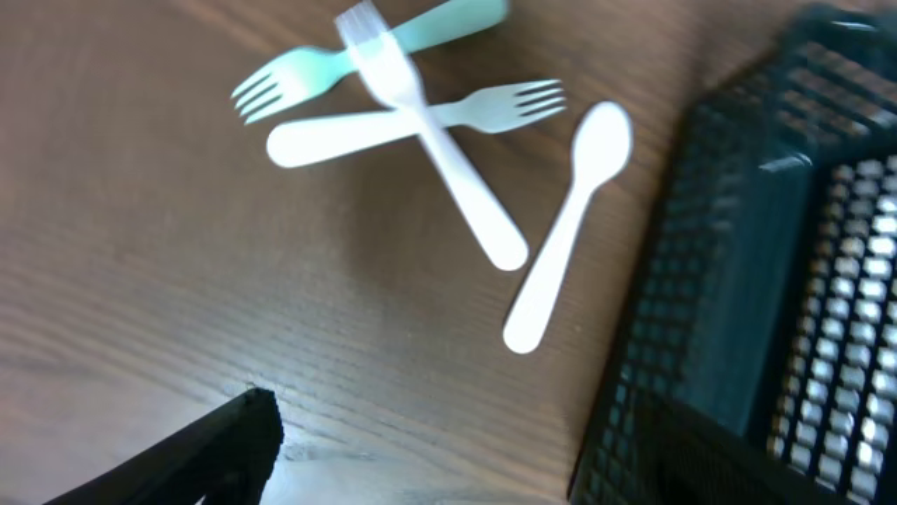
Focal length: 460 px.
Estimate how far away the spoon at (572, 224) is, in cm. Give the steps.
Physical size: about 15.9 cm
Opposite edges: (525, 353), (617, 104)
Size in the image = sqrt((617 - 525)^2 + (353 - 104)^2) = 265 px
Depth = focal length * physical size / size in the image = 460 * 15.9 / 265 = 27.6 cm
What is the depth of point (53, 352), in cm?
21.4
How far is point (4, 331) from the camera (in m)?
0.21
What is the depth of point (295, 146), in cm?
23.7
